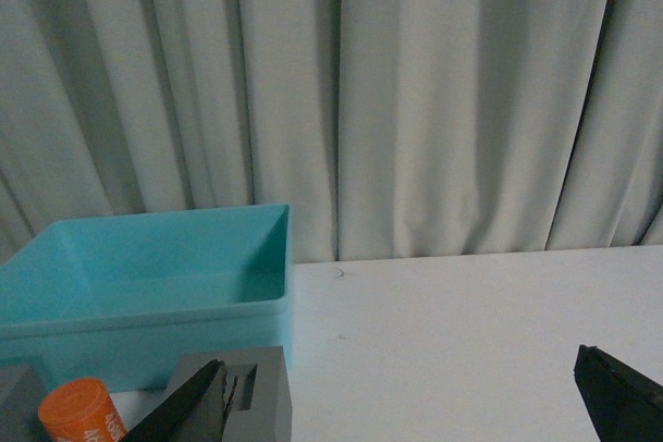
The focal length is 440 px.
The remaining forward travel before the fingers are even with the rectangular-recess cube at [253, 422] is 14 cm.
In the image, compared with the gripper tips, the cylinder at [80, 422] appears lower.
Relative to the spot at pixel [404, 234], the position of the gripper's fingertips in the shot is lower.
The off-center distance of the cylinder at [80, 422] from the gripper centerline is 21 cm left.
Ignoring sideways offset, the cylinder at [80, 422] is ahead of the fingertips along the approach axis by 14 cm.
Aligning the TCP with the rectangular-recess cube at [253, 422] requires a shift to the left.
